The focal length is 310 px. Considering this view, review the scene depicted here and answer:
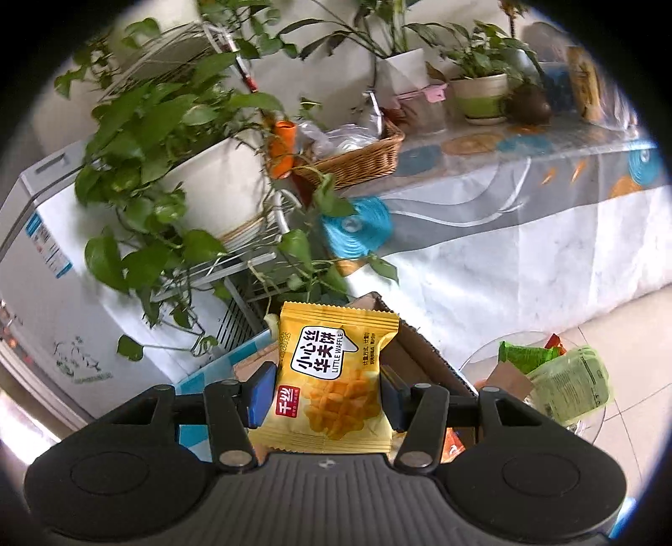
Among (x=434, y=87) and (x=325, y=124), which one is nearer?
(x=434, y=87)

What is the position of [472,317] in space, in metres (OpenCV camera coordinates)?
(0.271, 0.056, 0.533)

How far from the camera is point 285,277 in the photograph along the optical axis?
0.436m

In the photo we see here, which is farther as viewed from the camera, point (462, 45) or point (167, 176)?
point (462, 45)

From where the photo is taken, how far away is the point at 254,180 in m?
0.422

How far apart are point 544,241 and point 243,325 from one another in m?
0.709

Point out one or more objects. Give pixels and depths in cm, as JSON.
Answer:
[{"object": "waffle packet", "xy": [331, 378], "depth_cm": 12.9}]

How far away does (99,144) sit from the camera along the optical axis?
0.271m

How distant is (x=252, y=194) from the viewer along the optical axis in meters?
0.423

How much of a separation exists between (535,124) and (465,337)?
45.2 centimetres

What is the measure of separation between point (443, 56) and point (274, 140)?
1.075ft

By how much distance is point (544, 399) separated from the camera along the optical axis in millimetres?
386

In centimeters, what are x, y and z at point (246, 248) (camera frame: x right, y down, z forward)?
(-11.3, -5.5, 43.1)

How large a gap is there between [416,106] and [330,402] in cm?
61.7

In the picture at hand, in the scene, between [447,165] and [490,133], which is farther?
[490,133]

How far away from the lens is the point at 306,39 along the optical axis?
0.512 meters

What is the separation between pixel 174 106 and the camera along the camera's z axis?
0.288 meters

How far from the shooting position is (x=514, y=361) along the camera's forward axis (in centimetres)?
44.5
